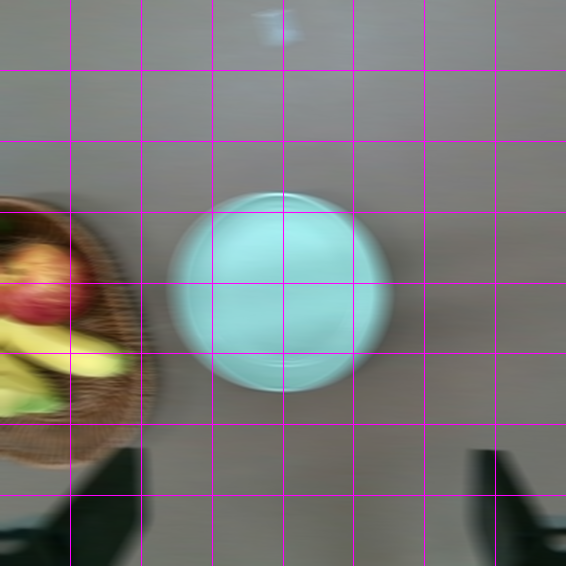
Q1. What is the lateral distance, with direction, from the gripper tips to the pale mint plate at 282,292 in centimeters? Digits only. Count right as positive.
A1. -5.3

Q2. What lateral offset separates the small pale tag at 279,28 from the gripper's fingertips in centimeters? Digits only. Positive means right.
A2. -5.1

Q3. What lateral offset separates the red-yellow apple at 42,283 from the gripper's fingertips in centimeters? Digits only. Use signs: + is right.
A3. -25.1

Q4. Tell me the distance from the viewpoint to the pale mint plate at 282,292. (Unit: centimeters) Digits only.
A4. 55.5

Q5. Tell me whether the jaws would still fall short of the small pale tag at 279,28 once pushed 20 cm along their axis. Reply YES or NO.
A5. YES

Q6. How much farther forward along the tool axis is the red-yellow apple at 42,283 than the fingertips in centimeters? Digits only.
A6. 31.6

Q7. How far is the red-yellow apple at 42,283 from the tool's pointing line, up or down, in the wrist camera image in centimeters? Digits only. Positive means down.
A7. -0.6

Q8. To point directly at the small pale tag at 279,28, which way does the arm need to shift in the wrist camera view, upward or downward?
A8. up

